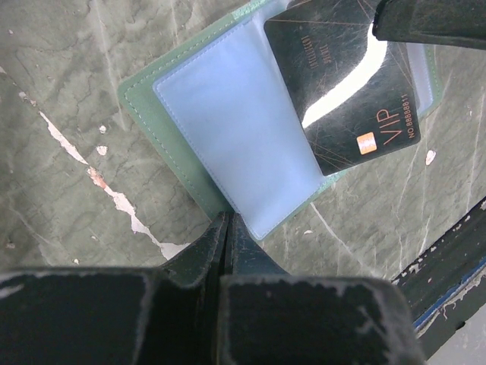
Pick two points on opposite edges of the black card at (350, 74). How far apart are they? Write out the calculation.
Real span: about 5.8 cm
Endpoints: (291, 98), (406, 53)
Span in pixels = sqrt((406 - 291)^2 + (98 - 53)^2) = 123 px
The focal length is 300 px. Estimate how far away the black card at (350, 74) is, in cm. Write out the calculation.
Distance = focal length * real span / span in pixels = 300 * 5.8 / 123 = 14.1 cm
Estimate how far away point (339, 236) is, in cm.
19.1
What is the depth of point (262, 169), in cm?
14.9
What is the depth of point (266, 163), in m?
0.15
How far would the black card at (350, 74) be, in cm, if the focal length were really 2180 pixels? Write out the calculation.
Distance = focal length * real span / span in pixels = 2180 * 5.8 / 123 = 102.8 cm
